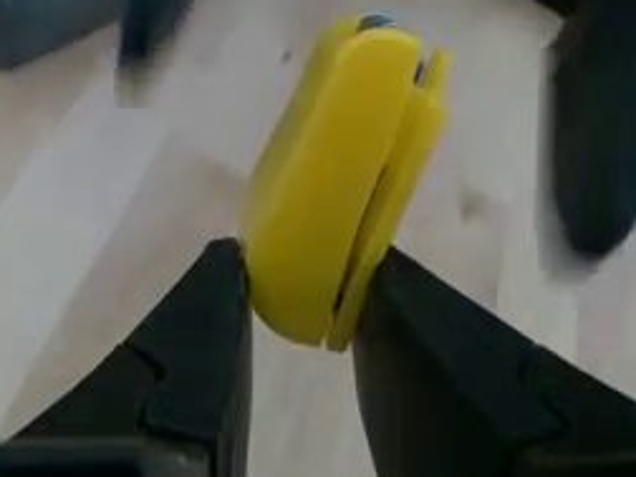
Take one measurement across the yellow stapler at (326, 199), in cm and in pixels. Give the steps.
Real span ≈ 3.8 cm
Edge pixels: (270, 327), (402, 29)
Span in the image = √((402 - 270)² + (327 - 29)²) = 326 px
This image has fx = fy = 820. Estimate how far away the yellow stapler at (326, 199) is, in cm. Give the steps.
Distance = focal length × real span / span in the image = 820 × 3.8 / 326 = 9.6 cm
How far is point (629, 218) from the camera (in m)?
0.089
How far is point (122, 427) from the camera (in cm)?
6.1
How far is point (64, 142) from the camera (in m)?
0.375
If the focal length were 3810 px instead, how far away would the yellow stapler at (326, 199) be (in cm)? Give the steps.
Distance = focal length × real span / span in the image = 3810 × 3.8 / 326 = 44.4 cm
